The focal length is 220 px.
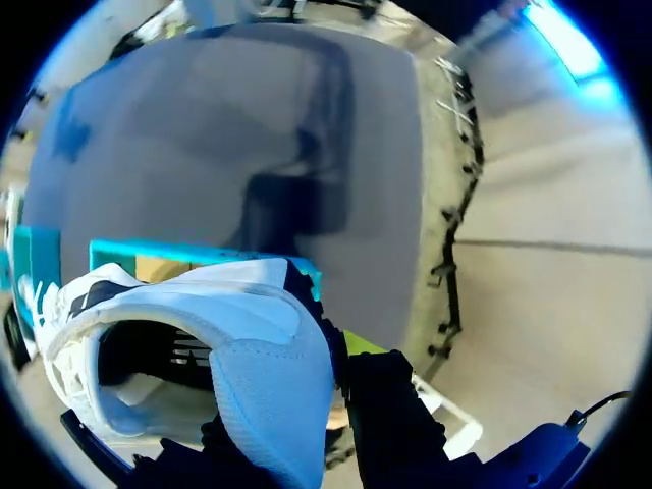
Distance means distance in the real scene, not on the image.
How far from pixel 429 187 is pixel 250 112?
1.271 meters

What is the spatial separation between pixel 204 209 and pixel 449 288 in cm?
152.3

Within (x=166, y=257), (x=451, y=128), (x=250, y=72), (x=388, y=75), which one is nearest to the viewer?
(x=166, y=257)

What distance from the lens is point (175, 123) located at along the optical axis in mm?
322

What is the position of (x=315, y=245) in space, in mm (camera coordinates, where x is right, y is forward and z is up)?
(-16, 389, 8)

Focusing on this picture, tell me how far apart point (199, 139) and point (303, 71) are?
27.4 centimetres

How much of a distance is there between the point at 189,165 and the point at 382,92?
0.457m

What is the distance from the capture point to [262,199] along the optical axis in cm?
36.8

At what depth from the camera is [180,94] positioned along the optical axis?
31.5 centimetres

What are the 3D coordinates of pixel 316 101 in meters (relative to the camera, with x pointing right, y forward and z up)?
(-0.016, 0.375, 0.311)

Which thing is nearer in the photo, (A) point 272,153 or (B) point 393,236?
(A) point 272,153

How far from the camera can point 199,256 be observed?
0.232 metres

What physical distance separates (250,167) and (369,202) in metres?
0.236

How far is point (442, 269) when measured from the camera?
1245 mm

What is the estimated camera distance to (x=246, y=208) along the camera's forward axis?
364 mm

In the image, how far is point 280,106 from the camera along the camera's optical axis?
363 millimetres

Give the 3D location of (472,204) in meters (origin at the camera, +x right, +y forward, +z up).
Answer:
(1.010, 1.196, 0.309)

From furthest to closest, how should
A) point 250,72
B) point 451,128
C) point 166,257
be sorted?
point 451,128, point 250,72, point 166,257

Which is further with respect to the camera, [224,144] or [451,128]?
[451,128]

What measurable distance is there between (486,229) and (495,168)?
59.5 cm

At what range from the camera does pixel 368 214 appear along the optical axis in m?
0.405

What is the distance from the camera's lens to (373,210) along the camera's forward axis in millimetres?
407
